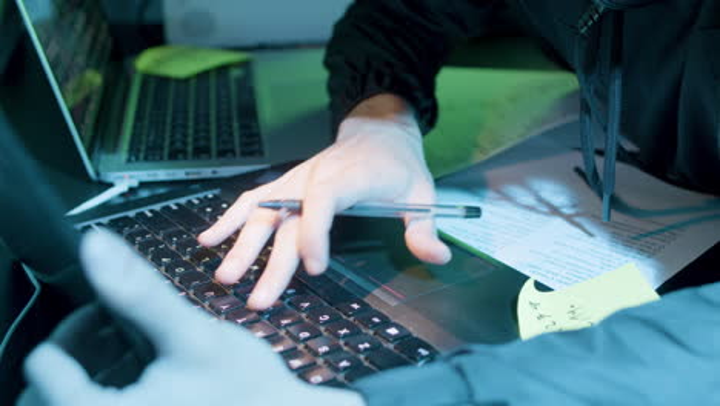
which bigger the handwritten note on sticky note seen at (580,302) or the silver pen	the silver pen
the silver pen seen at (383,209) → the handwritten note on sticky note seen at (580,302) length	14 cm
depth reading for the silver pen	65 cm
